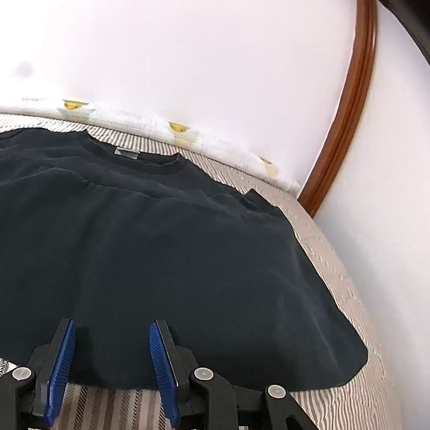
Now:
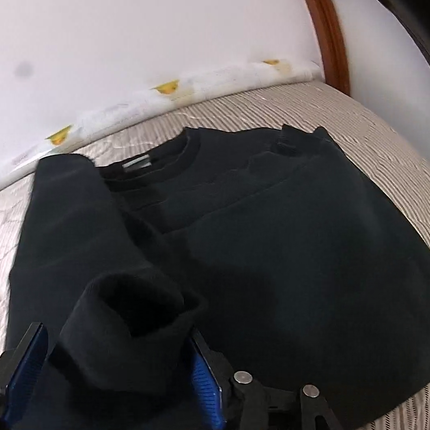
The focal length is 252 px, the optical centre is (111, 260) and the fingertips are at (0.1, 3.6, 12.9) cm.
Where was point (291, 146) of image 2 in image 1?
[252, 203]
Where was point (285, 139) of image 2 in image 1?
[249, 197]
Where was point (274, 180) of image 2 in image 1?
[228, 207]
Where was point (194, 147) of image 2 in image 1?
[177, 167]
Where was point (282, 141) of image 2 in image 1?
[246, 197]
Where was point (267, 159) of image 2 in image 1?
[230, 200]
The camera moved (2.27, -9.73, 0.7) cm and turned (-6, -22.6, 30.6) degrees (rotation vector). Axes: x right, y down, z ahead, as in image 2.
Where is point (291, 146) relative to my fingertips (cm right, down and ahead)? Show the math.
In image 1: (252, 203)
Lens distortion: large, but it has little effect on this depth
Corrected for the turn = (252, 203) rotated by (6, 22.6, -30.6) degrees = (349, 24)
Shift in y = 24 - 146 = -122 px
Pixels from centre = 24 - 260 = -236 px
Depth = (focal length * move down - pixels from centre * move ahead) / shift = (252 * (-9.73) - (-236) * 0.7) / (-122) = (-2451.96 - (-165.2)) / (-122) = -2286.76 / (-122) = 18.7 cm
Right of the camera ≈ 18.2 cm
Down from the camera ≈ -11.5 cm
From the fingertips = (right, down, depth) - fingertips = (18.2, -11.5, 18.7) - (0.1, 3.6, 12.9) = (18.1, -15.1, 5.8) cm
Between the fingers? no
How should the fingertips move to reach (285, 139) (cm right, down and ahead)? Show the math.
In image 1: (249, 197)
Lens distortion: large, but it has little effect on this depth
Corrected for the turn = (249, 197) rotated by (6, 22.6, -30.6) degrees = (340, 20)
Shift in y = 20 - 139 = -119 px
Pixels from centre = 20 - 260 = -240 px
Depth = (focal length * move down - pixels from centre * move ahead) / shift = (252 * (-9.73) - (-240) * 0.7) / (-119) = (-2451.96 - (-168)) / (-119) = -2283.96 / (-119) = 19.2 cm
Right of the camera ≈ 18.0 cm
Down from the camera ≈ -12.5 cm
From the fingertips = (right, down, depth) - fingertips = (18.0, -12.5, 19.2) - (0.1, 3.6, 12.9) = (17.9, -16.1, 6.3) cm
Between the fingers? no
